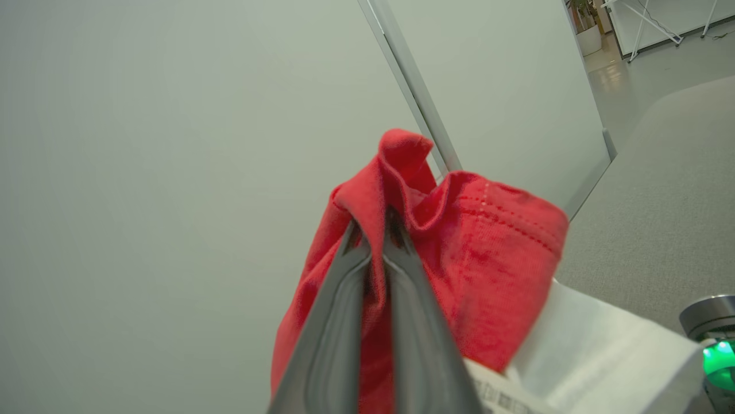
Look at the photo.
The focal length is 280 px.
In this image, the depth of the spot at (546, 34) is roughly 1023 mm.
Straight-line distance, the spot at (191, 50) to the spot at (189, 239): 318 mm.
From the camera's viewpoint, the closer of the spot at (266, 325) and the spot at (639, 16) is the spot at (266, 325).
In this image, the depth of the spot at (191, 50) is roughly 450 mm.
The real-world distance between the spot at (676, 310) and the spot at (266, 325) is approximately 661 mm.
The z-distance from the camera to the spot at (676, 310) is 361 mm.
